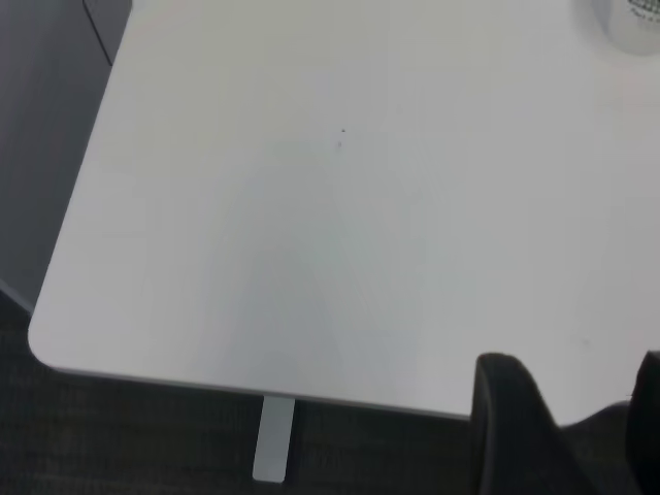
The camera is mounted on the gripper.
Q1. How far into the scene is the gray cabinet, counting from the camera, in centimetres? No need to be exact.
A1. I'd estimate 97cm.

